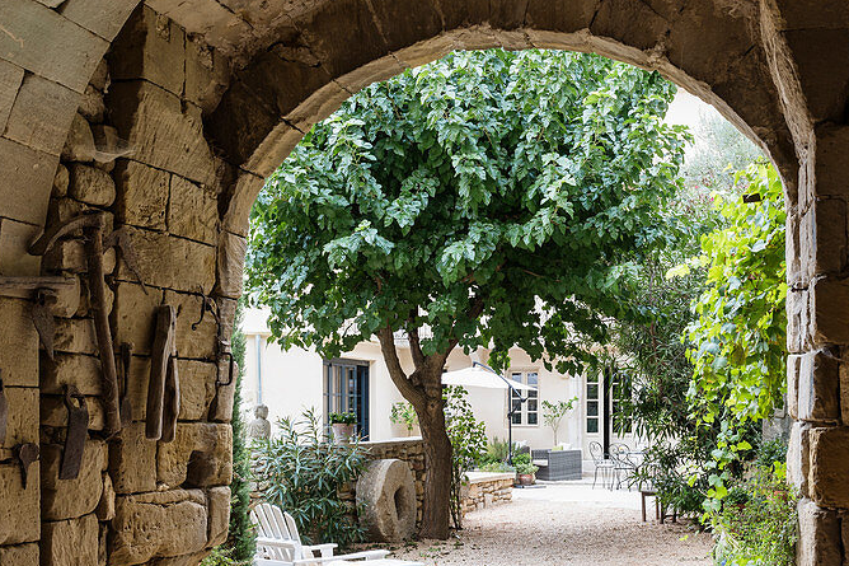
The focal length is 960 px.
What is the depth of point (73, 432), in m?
3.510
